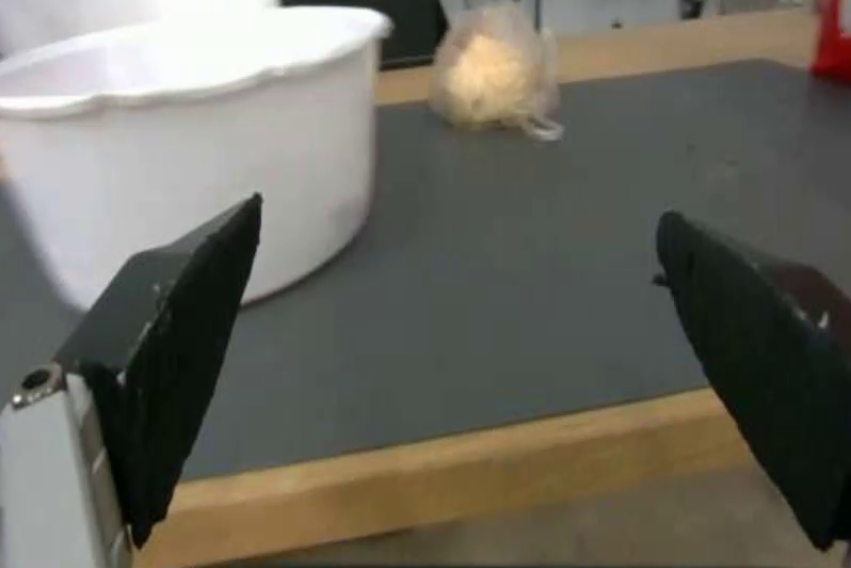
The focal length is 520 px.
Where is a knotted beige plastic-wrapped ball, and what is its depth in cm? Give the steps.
Position in the image: (494, 62)
Edge pixels: (437, 58), (555, 75)
Span in pixels = sqrt((555 - 437)**2 + (75 - 58)**2) = 119 px
Real span ~ 10.5 cm
Depth = focal length * real span / span in pixels = 520 * 10.5 / 119 = 45.9 cm
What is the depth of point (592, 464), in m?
0.197
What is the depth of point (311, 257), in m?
0.290
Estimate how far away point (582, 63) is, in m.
0.650
